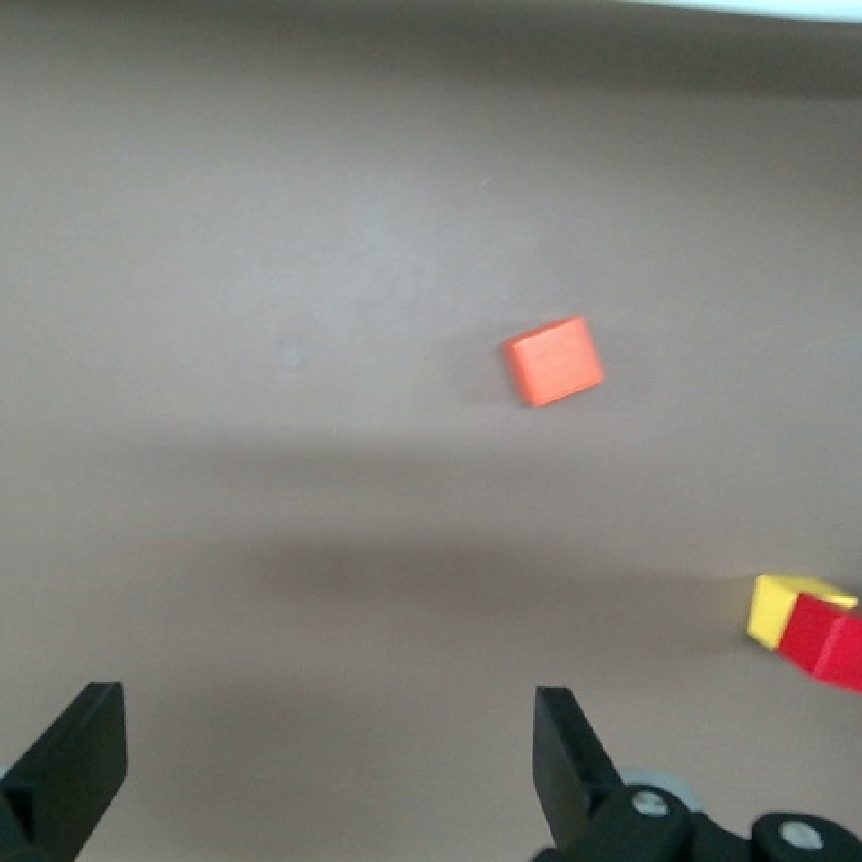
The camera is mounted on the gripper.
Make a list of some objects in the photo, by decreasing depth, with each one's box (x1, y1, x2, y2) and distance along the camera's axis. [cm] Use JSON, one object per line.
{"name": "yellow cube", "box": [747, 573, 858, 652], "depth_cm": 54.5}
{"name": "orange cube", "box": [505, 316, 603, 406], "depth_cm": 50.6}

